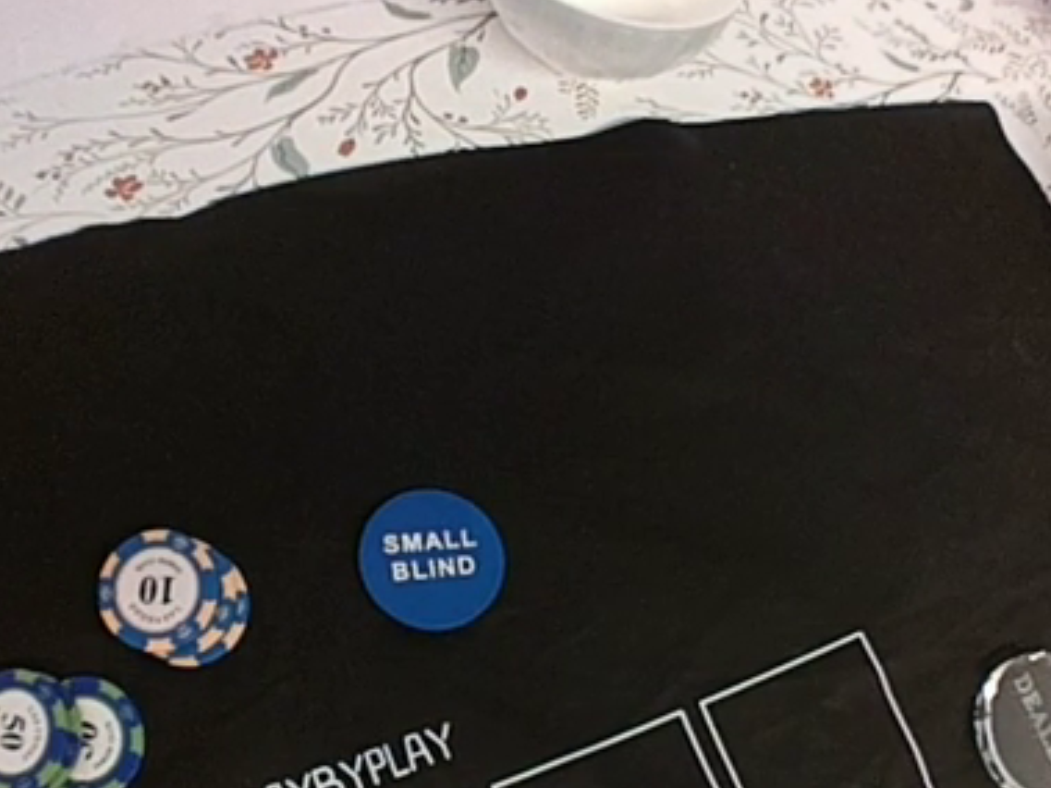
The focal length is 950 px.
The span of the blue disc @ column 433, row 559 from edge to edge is 4.9 centimeters.
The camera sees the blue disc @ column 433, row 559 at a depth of 30.7 centimeters.
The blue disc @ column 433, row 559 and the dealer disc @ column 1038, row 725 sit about 23.9 centimeters from each other.
